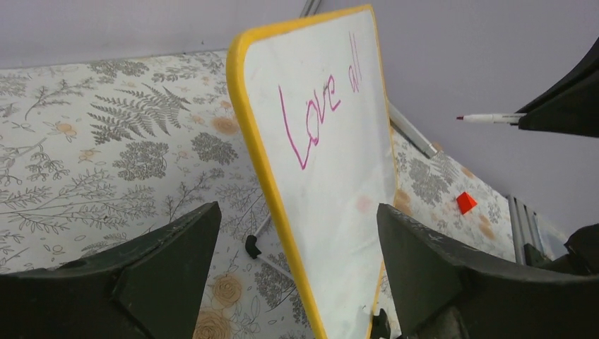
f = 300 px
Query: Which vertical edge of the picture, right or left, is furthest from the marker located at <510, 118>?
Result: Left
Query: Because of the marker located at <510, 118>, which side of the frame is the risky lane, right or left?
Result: Right
